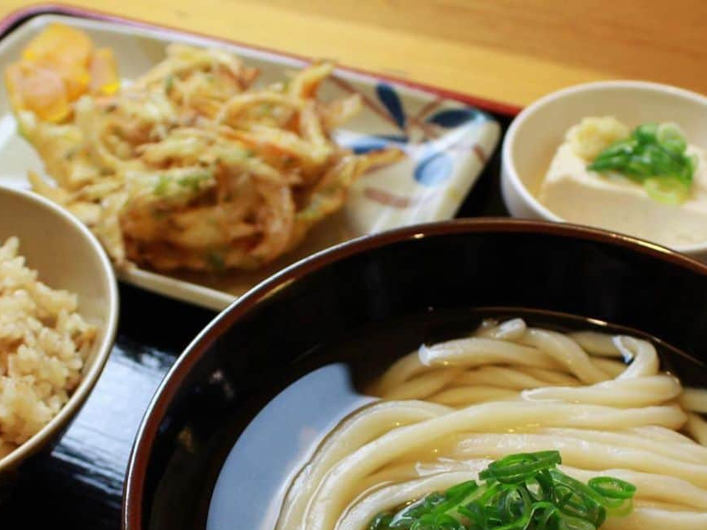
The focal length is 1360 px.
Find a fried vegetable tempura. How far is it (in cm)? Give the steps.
Location: (184, 152)
Edges: (14, 112), (347, 191)
Size in pixels = √((347 - 14)² + (191 - 112)²) = 342 px
Actual size ≈ 11.4 cm
Depth = focal length · actual size / size in pixels = 1360 · 11.4 / 342 = 45.3 cm
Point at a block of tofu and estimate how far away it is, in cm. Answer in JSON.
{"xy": [636, 201], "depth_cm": 43.3}
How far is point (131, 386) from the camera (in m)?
0.412
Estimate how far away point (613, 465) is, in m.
0.345
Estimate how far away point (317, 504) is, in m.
0.346
